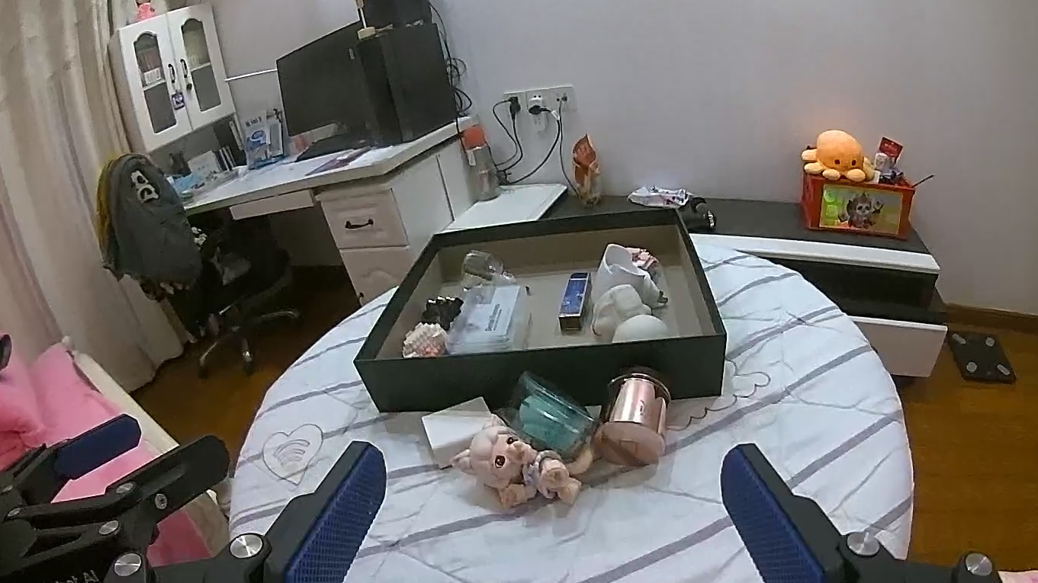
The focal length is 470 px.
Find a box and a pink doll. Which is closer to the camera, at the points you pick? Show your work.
Box: pixel (840, 206), depth ≈ 106.7 cm
Pink doll: pixel (506, 463), depth ≈ 27.4 cm
Depths: 27.4 < 106.7
Answer: pink doll
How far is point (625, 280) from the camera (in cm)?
38.3
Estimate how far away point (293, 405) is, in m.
0.382
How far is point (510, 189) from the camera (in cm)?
160.2
